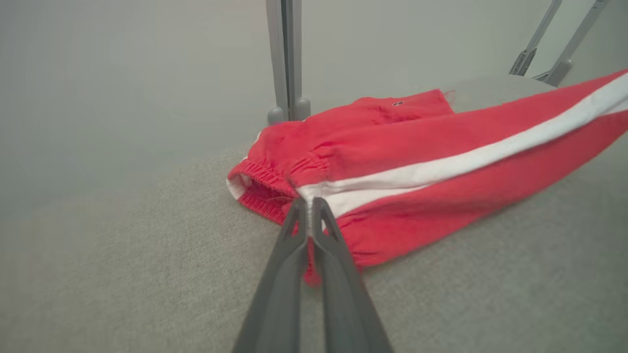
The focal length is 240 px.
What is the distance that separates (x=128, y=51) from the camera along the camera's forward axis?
0.338 m

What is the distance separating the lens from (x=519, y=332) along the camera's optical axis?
0.145 metres

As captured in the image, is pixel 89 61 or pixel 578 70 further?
pixel 578 70

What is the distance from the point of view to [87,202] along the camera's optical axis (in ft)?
0.703

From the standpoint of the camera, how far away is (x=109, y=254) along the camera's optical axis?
17.2 cm

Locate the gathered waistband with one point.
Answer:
[260,188]

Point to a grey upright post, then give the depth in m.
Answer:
(287, 59), 0.470 m

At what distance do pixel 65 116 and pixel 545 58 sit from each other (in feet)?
4.408

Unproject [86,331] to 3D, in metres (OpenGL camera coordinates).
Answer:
(-0.135, -0.088, -0.134)

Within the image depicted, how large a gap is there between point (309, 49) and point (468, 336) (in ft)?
1.727

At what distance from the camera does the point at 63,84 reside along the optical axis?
319mm

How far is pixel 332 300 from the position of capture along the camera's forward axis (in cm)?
6.4

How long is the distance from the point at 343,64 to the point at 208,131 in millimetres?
342

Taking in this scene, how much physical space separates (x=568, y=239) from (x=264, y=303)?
26.9 cm

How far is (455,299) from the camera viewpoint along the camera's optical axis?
0.516 ft

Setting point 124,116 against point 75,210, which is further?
point 124,116

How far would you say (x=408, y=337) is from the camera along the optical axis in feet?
0.463

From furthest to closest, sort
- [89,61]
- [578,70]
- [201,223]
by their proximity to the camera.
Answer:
[578,70], [89,61], [201,223]

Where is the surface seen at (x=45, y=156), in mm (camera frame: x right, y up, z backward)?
(-427, 44, -360)
